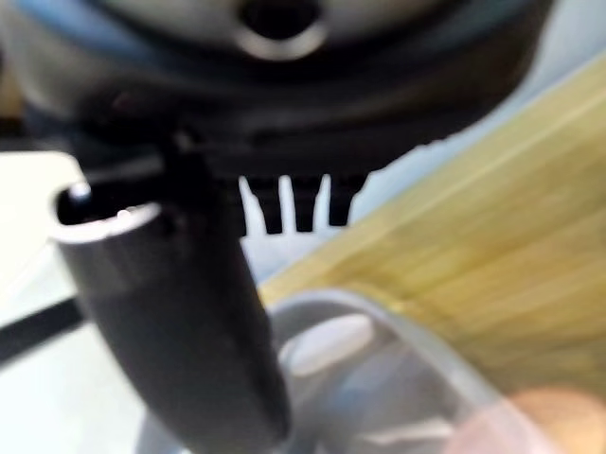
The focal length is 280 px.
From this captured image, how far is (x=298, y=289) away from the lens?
30.5 cm

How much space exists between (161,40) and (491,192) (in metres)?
0.222

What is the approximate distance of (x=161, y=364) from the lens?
68 mm

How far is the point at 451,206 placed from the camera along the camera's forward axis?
0.708ft

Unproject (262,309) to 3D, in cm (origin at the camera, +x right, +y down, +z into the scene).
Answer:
(-1.2, 2.2, 8.5)

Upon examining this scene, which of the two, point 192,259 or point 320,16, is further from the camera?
point 192,259

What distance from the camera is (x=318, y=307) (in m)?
0.197

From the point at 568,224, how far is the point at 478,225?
0.050 metres

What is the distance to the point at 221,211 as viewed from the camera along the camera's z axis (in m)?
0.066

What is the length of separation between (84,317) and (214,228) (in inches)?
8.20

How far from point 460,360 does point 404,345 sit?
0.039m

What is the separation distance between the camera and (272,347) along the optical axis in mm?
90

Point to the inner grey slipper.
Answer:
(378, 369)

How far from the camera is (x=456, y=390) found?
177mm

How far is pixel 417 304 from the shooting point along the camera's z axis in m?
0.239

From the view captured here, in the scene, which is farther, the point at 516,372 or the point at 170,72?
the point at 516,372

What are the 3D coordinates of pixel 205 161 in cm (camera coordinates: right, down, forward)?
(-2.1, -1.6, 6.3)
